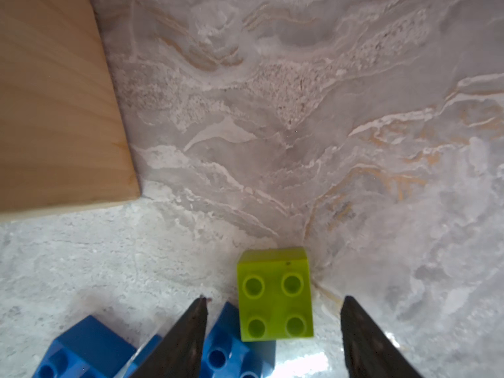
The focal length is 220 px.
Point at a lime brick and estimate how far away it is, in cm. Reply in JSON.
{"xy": [274, 298], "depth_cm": 9.7}
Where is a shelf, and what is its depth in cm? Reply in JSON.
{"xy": [30, 102], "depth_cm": 7.1}
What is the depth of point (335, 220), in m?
0.115
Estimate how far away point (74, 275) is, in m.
0.121
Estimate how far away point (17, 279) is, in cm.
12.3
